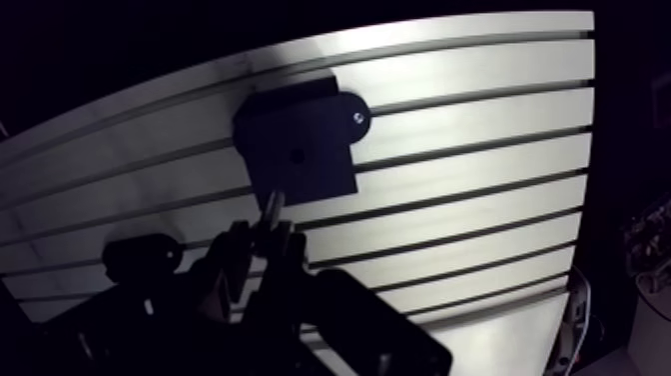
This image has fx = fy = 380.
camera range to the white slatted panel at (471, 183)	358 millimeters
